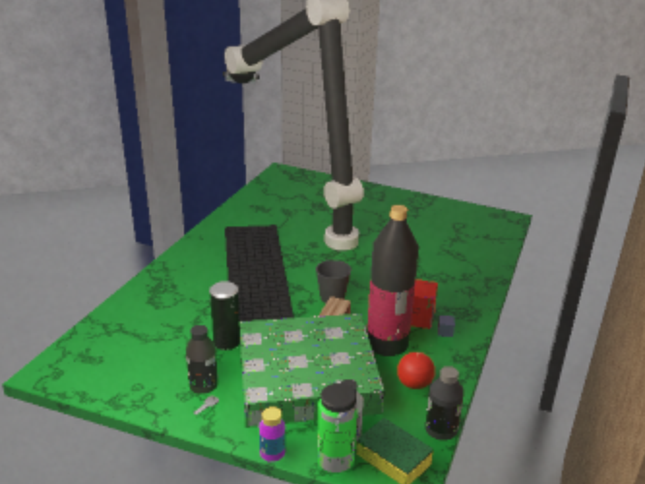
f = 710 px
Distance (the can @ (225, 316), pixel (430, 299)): 0.42 m
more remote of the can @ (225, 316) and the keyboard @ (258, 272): the keyboard
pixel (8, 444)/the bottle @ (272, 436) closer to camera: the bottle @ (272, 436)
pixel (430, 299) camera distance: 1.47 m
